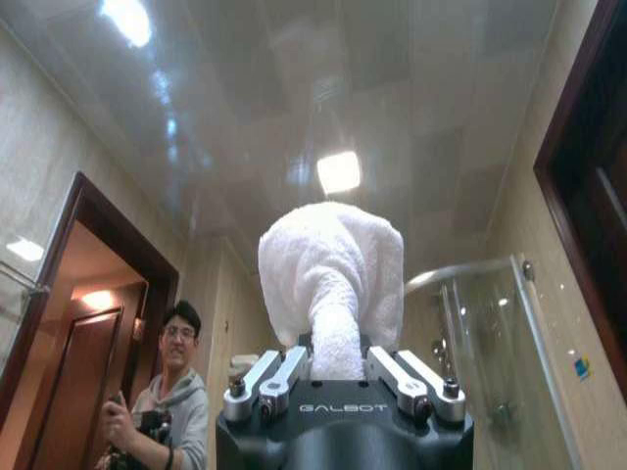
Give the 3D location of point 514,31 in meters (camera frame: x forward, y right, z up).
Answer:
(1.361, 0.857, 0.673)

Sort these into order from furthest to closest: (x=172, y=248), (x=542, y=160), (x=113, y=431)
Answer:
1. (x=172, y=248)
2. (x=542, y=160)
3. (x=113, y=431)

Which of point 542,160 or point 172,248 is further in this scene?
point 172,248

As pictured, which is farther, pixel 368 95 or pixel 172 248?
pixel 172 248

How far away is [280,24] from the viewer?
1311mm

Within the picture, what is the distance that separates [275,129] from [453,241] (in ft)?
4.801

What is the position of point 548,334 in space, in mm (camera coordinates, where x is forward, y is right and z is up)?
(1691, 1246, -381)

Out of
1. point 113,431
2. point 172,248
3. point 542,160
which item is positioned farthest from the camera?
point 172,248

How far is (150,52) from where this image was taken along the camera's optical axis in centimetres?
136.7

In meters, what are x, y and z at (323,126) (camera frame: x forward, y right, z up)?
(1.643, 0.040, 0.440)

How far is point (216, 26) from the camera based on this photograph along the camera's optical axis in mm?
1310

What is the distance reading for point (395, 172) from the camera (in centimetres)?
187.2

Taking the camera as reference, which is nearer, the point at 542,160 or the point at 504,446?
the point at 542,160

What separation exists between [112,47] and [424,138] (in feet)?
4.978

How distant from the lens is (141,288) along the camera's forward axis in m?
2.083

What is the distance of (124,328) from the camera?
6.516 feet

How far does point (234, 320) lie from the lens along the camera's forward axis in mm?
2298

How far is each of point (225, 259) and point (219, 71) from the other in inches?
42.94

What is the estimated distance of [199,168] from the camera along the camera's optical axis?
180.7 centimetres

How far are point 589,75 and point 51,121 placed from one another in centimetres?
221.9

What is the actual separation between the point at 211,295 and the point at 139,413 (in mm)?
786

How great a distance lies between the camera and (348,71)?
145.6cm

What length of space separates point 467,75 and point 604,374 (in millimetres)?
1116
